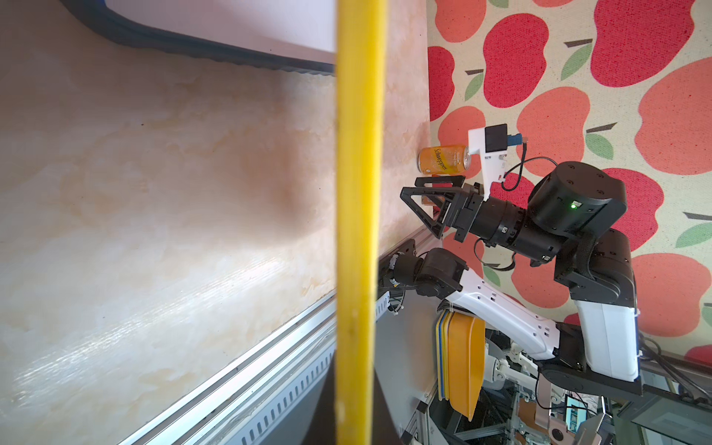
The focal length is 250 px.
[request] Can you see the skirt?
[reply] No.
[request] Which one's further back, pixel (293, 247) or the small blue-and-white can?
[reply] Not found.
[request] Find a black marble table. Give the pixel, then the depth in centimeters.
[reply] No black marble table in view.
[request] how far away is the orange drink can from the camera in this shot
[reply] Around 59.4 centimetres.
